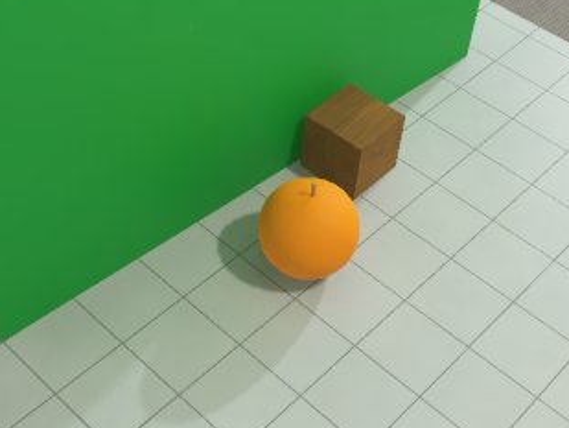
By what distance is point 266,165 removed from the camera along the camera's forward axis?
2.125 ft

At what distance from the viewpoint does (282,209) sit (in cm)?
57.4

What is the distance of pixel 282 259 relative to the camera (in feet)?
1.894

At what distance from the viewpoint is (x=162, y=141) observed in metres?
0.556

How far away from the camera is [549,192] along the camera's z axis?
668 mm

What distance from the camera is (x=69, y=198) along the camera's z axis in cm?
52.8
